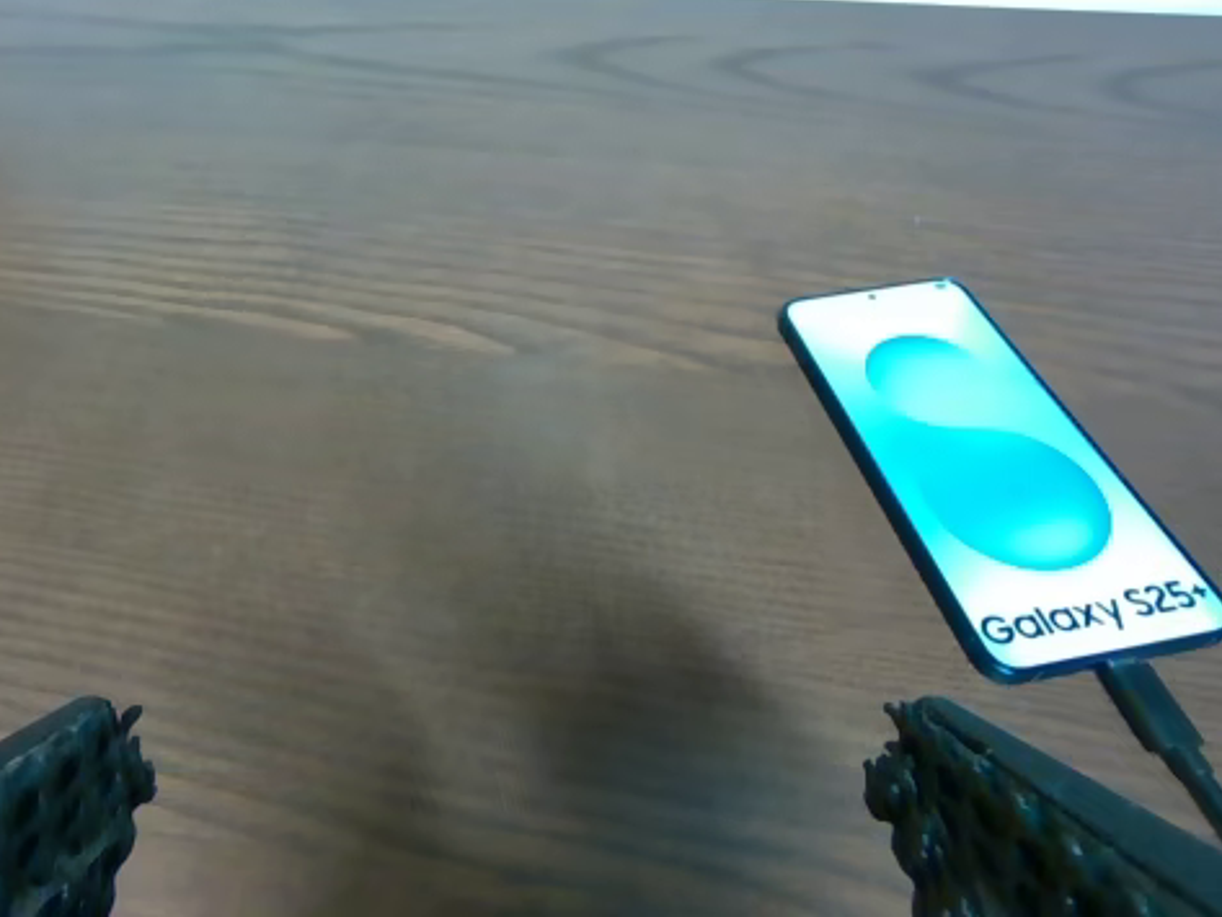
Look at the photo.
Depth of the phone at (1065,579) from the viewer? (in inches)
9.4 in
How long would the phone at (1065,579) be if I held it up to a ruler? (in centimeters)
15.5 cm
